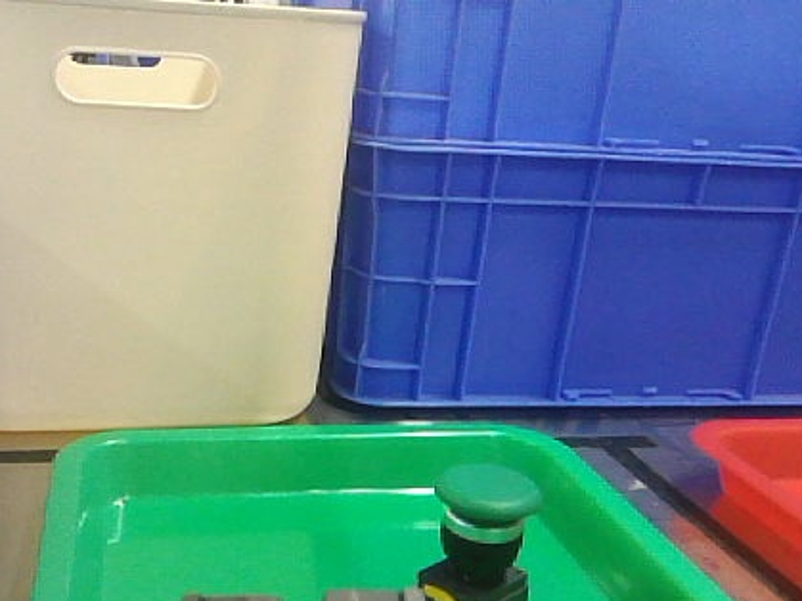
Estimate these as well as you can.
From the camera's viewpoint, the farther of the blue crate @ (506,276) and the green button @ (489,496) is the blue crate.
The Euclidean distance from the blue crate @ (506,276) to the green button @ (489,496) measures 0.28 metres.
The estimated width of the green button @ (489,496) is 0.04 metres.
